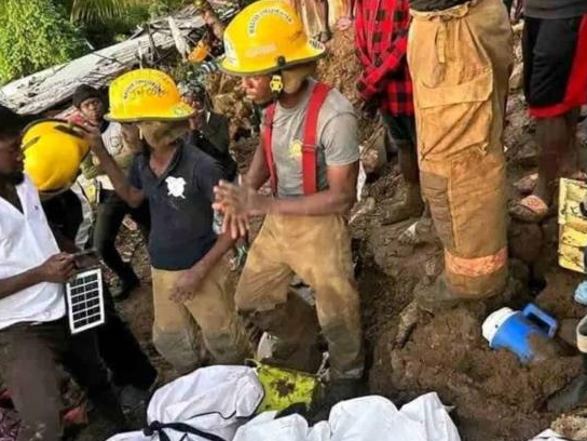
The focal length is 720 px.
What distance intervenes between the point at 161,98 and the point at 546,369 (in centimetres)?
201

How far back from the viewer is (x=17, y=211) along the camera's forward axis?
111 inches

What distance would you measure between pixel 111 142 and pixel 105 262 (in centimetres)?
82

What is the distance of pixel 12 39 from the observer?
17.3 m

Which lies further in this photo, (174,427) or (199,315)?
(199,315)

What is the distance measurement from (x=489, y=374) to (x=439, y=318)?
343mm

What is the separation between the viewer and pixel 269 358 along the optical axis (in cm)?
388

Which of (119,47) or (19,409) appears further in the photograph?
(119,47)

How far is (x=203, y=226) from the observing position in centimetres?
328

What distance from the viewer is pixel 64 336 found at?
3.08 m

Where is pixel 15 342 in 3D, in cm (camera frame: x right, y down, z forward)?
(-112, 49, 296)

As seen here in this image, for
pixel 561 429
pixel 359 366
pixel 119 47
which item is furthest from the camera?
pixel 119 47

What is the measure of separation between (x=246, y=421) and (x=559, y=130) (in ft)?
6.39

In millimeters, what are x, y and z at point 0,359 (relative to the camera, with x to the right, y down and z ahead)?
(-1190, 563, 2978)

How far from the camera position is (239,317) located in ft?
11.8

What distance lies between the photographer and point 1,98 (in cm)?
1227

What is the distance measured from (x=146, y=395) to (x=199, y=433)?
3.33 feet

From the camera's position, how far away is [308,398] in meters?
3.34

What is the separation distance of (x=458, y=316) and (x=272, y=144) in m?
1.16

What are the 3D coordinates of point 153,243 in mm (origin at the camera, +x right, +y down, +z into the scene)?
(-647, 107, 3368)

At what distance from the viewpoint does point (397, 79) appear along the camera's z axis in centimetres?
358

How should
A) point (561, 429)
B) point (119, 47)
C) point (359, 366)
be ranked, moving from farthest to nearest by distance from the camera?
point (119, 47) > point (359, 366) > point (561, 429)

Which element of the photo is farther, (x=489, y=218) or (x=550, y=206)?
(x=550, y=206)
